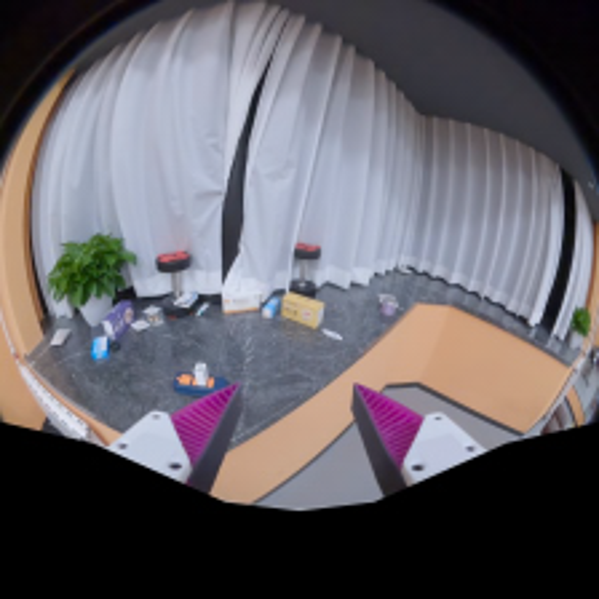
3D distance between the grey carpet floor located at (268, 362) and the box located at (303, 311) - 0.30 m
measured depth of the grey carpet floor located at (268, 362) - 0.78 m
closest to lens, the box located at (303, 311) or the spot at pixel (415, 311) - the box located at (303, 311)
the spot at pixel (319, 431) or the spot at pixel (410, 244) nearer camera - the spot at pixel (319, 431)
